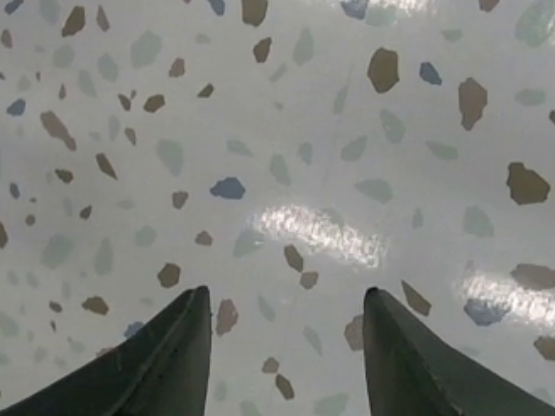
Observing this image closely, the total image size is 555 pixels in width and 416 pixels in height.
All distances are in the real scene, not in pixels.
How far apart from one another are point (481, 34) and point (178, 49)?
5.84 inches

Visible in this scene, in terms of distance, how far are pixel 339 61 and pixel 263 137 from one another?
0.170 ft

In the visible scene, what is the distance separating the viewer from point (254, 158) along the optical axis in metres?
0.324

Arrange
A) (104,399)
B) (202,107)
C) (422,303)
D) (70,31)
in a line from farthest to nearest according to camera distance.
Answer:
(70,31)
(202,107)
(422,303)
(104,399)

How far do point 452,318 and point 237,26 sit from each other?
0.168 m

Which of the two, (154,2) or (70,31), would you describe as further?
(70,31)

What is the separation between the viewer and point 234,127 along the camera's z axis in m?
0.327

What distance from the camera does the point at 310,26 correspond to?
11.93 inches

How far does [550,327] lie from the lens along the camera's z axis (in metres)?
0.272

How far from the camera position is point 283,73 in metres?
0.312

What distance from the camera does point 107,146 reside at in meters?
0.364

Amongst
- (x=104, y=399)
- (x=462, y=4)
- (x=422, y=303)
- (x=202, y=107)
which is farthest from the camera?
(x=202, y=107)

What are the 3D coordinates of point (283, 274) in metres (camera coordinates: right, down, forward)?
(0.003, 0.033, 0.325)

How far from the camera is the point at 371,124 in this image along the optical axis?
0.296m

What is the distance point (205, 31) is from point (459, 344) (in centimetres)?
19.0

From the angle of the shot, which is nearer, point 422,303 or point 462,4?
point 462,4

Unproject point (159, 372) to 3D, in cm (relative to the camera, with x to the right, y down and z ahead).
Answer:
(-1.7, 2.4, 9.5)

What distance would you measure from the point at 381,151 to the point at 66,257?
20.0 centimetres

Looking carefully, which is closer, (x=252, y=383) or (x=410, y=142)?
(x=410, y=142)

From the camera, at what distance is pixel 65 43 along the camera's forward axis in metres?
0.369

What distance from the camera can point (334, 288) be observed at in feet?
1.030

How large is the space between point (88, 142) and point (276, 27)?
12.8cm

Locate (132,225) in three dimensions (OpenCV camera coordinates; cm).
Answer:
(-7.8, 1.0, 36.3)
